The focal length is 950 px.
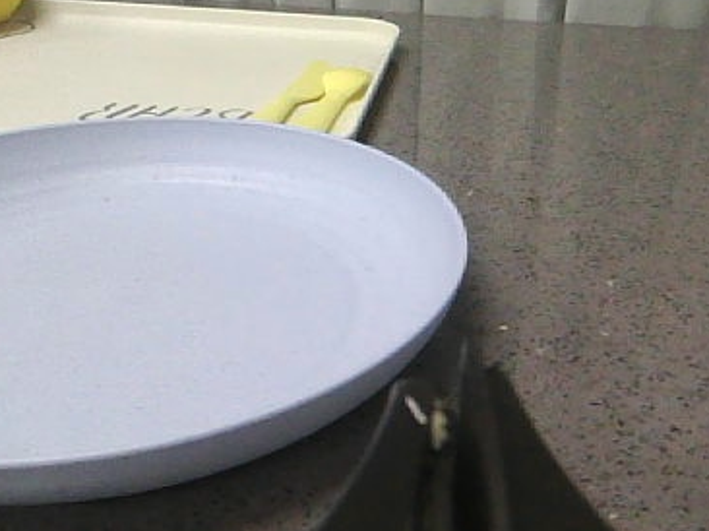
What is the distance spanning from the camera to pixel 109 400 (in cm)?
28.2

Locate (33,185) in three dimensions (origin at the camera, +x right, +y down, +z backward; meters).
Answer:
(-0.128, -0.033, -0.395)

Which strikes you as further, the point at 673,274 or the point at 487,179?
the point at 487,179

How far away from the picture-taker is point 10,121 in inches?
19.58

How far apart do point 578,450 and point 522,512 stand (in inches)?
7.42

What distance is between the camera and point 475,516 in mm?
89

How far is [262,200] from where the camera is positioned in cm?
39.2

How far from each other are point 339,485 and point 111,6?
514mm

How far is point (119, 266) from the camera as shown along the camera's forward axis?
0.35 m

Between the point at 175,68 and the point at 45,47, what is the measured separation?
0.305ft

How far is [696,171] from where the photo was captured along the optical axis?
1.455 ft

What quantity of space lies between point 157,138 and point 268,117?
0.10 m

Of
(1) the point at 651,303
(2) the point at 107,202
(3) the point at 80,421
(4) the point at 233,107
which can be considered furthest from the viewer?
(4) the point at 233,107

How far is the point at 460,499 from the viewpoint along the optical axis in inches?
3.71

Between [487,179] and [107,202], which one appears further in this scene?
[487,179]

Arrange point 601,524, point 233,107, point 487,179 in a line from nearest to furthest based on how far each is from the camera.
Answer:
point 601,524 → point 487,179 → point 233,107

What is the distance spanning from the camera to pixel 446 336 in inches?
12.45

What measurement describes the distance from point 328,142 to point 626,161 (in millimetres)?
158

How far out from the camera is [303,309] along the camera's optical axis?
324 millimetres

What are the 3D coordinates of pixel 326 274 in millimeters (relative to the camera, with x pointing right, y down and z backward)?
(-10, 3, -344)

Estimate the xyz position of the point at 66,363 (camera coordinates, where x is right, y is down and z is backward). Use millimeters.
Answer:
(-86, 29, -301)

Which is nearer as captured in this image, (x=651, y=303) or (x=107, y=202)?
(x=651, y=303)

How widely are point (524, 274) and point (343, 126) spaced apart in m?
0.16
